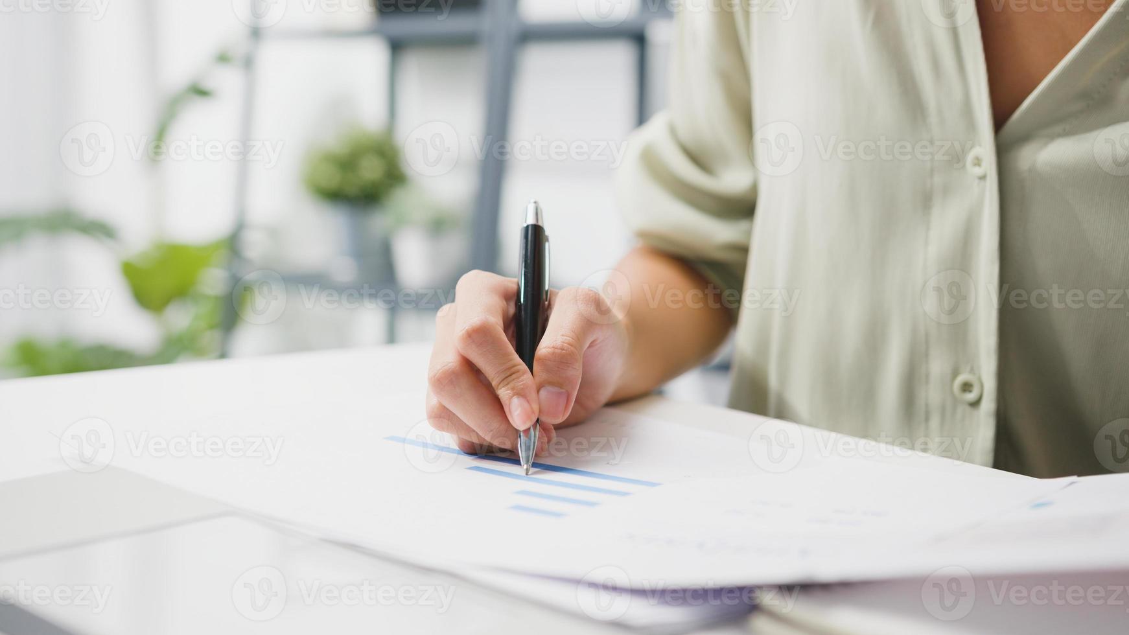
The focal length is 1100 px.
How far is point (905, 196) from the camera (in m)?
0.635
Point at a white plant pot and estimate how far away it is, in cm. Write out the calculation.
Pixel: (427, 257)
Edges: (392, 257), (465, 257)
Apparent size = 465 - 392 = 73 px
True size: about 11.4 cm
Distance = focal length * true size / apparent size = 1100 * 11.4 / 73 = 171.8 cm
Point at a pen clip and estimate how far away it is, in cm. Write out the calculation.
Pixel: (546, 271)
Edges: (546, 234), (546, 301)
Apparent size = 301 - 234 = 67 px
True size: about 3.4 cm
Distance = focal length * true size / apparent size = 1100 * 3.4 / 67 = 55.8 cm
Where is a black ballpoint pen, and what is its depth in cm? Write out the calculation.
Pixel: (532, 309)
Edges: (525, 472), (534, 201)
Apparent size = sqrt((534 - 525)^2 + (472 - 201)^2) = 271 px
True size: about 13.3 cm
Distance = focal length * true size / apparent size = 1100 * 13.3 / 271 = 54.0 cm
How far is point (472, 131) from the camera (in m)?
1.670
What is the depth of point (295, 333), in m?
1.922
